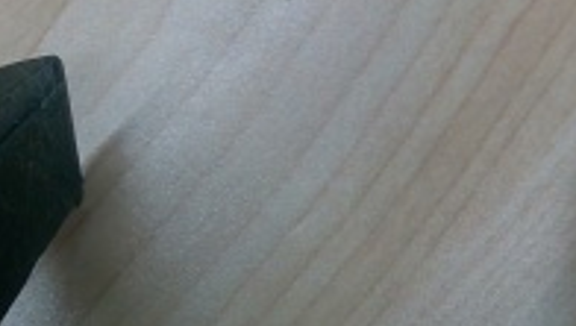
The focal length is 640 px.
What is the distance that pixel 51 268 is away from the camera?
0.096m

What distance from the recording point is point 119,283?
0.310 feet

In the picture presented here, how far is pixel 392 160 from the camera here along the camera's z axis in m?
0.097

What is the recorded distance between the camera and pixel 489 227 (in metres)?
0.093

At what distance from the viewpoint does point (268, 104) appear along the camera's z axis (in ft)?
0.330

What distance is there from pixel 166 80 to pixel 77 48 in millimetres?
16

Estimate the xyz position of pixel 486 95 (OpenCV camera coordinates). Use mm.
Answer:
(31, -11, 98)

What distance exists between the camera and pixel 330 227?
0.311ft

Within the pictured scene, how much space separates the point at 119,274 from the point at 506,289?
0.182 ft

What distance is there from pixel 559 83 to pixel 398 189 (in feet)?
0.103

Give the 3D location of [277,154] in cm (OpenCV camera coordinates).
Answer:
(-0.1, -0.2, 9.8)

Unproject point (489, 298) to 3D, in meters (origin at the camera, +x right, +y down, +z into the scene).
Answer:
(0.029, 0.019, 0.091)

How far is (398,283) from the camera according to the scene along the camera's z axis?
9.2 cm

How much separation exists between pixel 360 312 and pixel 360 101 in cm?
3.2

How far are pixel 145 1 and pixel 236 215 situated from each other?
0.041 m

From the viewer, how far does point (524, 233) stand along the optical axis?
93mm

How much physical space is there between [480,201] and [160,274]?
4.8cm

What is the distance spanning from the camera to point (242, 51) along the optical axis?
0.104 m
